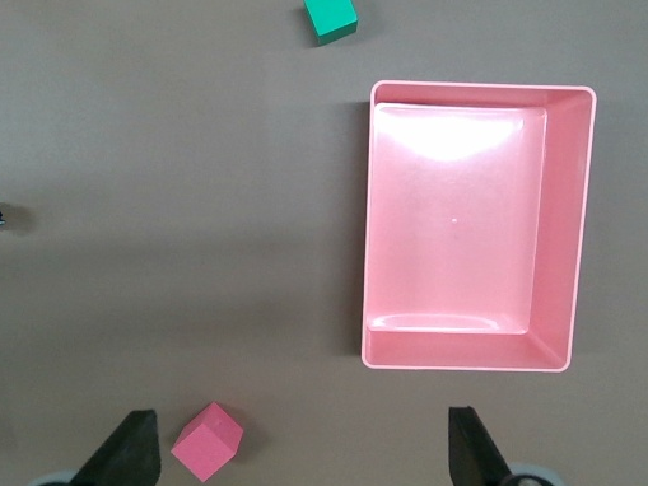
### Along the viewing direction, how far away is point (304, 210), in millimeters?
about 644 mm

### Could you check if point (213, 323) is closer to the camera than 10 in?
no

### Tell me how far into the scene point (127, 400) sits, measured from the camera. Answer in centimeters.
about 70 cm

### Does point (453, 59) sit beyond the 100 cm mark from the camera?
no

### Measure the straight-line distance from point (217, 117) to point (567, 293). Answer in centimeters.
about 48 cm

